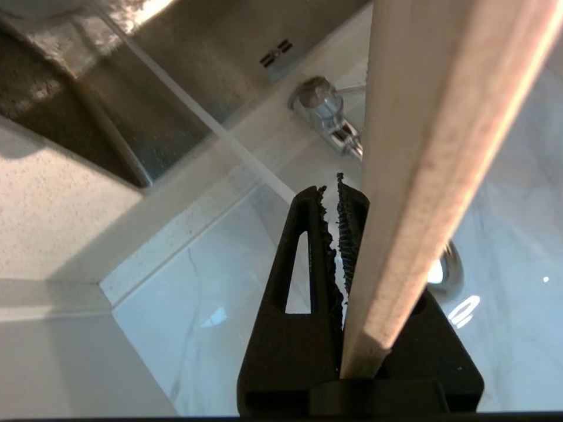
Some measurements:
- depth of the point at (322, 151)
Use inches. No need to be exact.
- 22 in.
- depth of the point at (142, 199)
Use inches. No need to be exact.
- 19 in.
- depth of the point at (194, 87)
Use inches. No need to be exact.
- 20 in.
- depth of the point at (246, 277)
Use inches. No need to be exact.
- 21 in.
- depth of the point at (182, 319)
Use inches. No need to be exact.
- 22 in.
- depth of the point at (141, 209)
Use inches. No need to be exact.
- 20 in.
